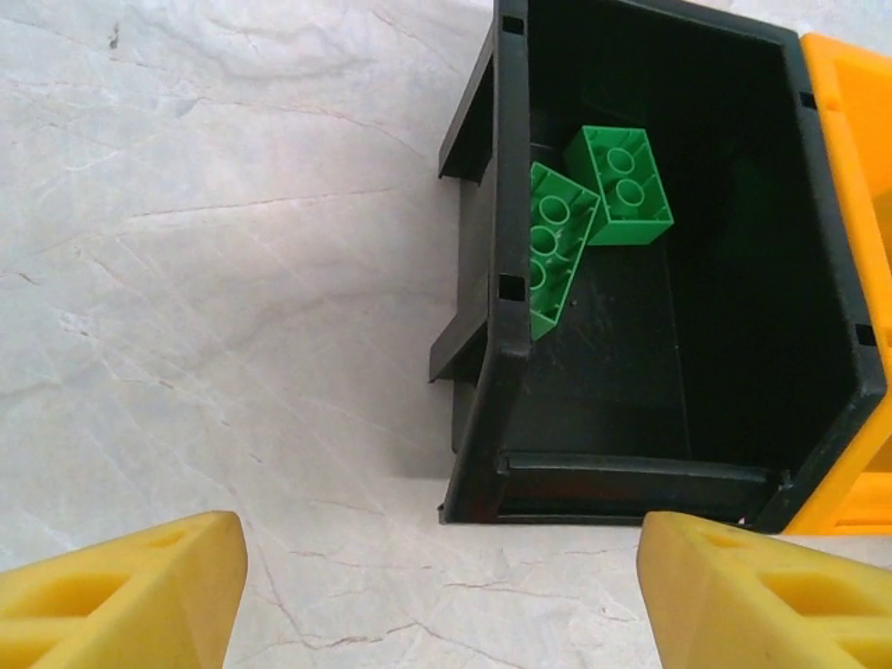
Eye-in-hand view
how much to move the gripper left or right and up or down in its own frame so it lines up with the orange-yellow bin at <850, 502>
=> Right 140 mm and down 59 mm
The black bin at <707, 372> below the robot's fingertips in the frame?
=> No
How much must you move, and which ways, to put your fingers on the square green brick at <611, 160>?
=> Right 76 mm, up 37 mm and forward 181 mm
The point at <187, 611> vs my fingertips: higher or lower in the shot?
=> Lower
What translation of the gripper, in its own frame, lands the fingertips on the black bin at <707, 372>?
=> Right 107 mm, down 36 mm and forward 120 mm
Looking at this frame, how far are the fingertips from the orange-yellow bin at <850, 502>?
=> ~168 mm
